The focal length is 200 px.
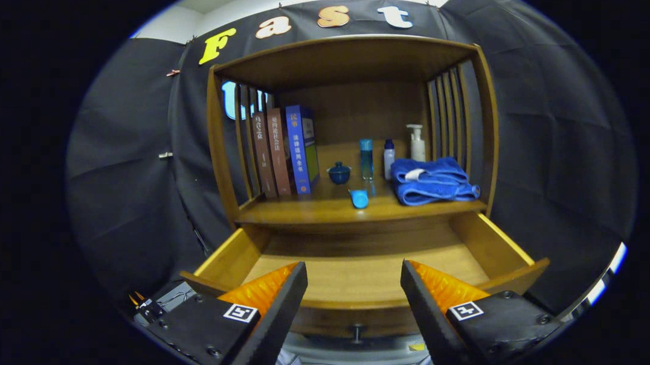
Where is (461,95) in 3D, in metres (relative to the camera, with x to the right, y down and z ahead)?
(0.322, -0.254, 0.353)

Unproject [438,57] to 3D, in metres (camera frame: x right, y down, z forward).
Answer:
(0.228, -0.319, 0.289)

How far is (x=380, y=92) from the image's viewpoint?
0.587 m

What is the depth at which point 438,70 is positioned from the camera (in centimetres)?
37.7

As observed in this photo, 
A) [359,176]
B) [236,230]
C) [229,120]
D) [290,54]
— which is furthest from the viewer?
[229,120]

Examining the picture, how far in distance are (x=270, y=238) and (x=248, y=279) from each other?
15.8 cm

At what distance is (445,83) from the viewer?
0.411 metres

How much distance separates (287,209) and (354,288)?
248 mm

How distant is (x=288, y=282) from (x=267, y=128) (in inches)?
19.03

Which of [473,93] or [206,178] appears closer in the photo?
[473,93]

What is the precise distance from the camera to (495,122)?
0.252 metres

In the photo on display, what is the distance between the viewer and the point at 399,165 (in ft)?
1.490

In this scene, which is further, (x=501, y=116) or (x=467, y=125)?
(x=501, y=116)

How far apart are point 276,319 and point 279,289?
0.030 metres

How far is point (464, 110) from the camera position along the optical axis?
0.359 m

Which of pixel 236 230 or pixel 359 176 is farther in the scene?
pixel 359 176

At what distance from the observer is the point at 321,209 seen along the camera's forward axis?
0.436m

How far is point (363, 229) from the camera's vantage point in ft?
1.636

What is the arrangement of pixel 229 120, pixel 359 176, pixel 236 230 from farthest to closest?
1. pixel 229 120
2. pixel 359 176
3. pixel 236 230

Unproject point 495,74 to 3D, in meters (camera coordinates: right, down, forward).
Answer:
(0.759, -0.607, 0.514)

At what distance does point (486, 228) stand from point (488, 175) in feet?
0.407

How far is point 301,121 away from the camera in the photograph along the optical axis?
0.501 m

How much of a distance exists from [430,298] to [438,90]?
2.029 feet
